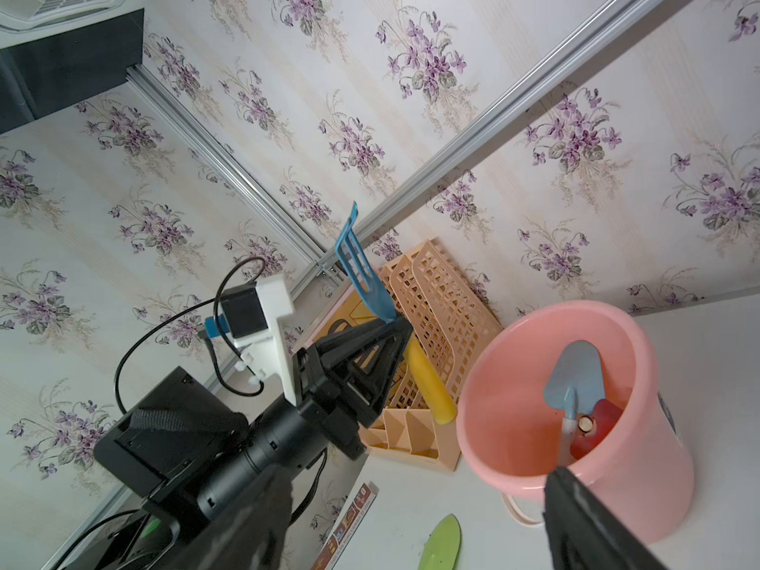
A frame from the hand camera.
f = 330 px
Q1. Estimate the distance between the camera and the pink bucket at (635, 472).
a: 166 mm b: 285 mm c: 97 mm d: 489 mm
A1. b

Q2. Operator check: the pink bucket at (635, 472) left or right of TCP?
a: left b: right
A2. b

